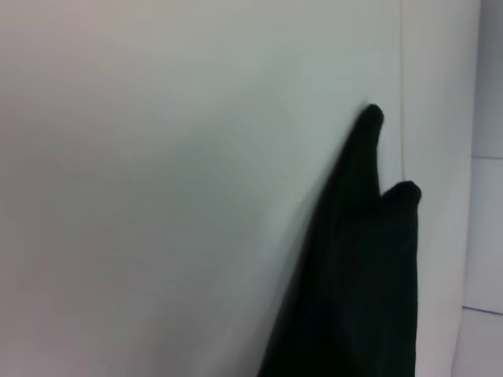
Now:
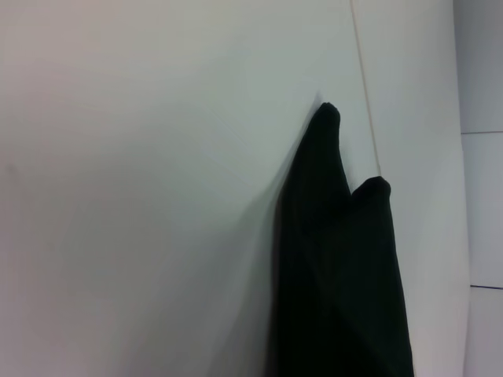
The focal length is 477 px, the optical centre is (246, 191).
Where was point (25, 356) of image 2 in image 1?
[134, 287]
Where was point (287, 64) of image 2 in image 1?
[344, 62]
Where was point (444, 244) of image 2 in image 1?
[446, 262]
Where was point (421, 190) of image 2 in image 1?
[434, 204]
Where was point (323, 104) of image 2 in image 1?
[370, 105]
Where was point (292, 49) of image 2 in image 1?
[350, 48]
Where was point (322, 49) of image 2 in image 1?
[372, 53]
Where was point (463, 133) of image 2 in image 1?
[473, 156]
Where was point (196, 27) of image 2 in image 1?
[283, 14]
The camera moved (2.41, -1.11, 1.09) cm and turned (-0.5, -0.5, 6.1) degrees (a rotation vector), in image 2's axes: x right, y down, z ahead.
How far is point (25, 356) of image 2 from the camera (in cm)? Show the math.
Same point in image 1: (134, 287)
Lens distortion: small
With the camera's turn undone = (134, 287) rotated by (0.5, 0.5, -6.1) degrees = (149, 294)
Disparity in x = 149 - 25 = 124 px
Pixels from centre = 149 - 246 = -97 px
Depth = (focal length * move right - pixels from centre * move ahead) / disparity = (477 * 2.41 - (-97) * 1.09) / 124 = (1149.57 - (-105.73)) / 124 = 1255.3 / 124 = 10.1 cm
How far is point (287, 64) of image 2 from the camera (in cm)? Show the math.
Same point in image 1: (344, 62)
Lens distortion: small
With the camera's turn undone = (344, 62) rotated by (0.5, 0.5, -6.1) degrees = (334, 47)
Disparity in x = 334 - 287 = 47 px
Pixels from centre = 334 - 246 = 88 px
Depth = (focal length * move right - pixels from centre * move ahead) / disparity = (477 * 2.41 - 88 * 1.09) / 47 = (1149.57 - 95.92) / 47 = 1053.65 / 47 = 22.4 cm
